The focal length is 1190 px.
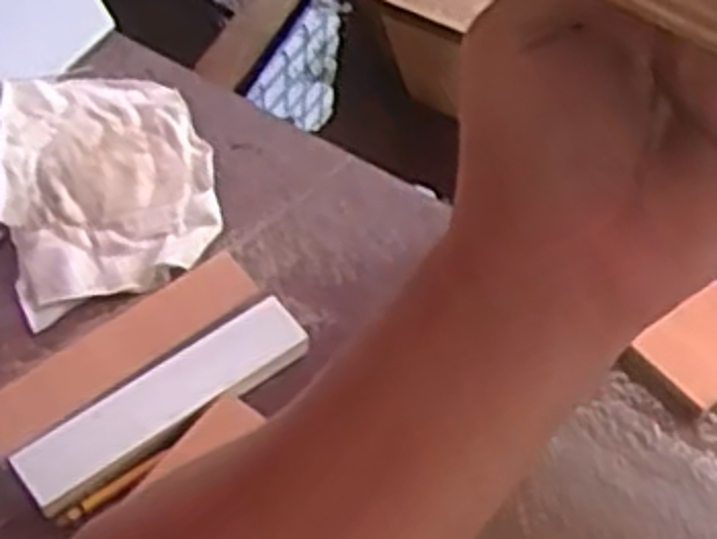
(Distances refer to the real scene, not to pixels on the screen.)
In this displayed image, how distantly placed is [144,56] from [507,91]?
65.9cm

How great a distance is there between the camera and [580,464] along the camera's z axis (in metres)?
1.14

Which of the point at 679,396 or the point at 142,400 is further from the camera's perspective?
the point at 679,396

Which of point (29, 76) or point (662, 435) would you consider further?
point (662, 435)

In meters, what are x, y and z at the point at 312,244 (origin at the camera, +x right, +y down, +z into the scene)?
(-0.033, -0.018, 0.855)

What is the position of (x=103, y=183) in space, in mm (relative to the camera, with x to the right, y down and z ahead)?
(-181, -61, 847)

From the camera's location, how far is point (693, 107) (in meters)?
0.33

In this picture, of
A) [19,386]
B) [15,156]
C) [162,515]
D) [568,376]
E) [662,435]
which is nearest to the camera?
[568,376]

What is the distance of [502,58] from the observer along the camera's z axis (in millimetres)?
319

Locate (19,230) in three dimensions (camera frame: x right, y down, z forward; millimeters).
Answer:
(-235, -27, 828)

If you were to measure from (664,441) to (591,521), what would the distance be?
11.7cm

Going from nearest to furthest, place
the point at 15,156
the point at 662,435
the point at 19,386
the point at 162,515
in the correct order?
1. the point at 162,515
2. the point at 19,386
3. the point at 15,156
4. the point at 662,435

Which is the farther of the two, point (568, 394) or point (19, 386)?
point (19, 386)

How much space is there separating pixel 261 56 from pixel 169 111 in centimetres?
55.6

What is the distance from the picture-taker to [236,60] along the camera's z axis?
142.4 cm

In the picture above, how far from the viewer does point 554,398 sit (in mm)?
338

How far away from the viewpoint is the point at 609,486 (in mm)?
1119

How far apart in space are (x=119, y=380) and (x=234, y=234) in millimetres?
142

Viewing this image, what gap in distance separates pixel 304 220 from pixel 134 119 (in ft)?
0.49

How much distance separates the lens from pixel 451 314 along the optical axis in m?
0.34

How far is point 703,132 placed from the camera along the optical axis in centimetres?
33.0

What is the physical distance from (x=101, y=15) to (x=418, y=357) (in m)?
0.65

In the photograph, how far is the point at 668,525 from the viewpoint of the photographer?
1.10 m
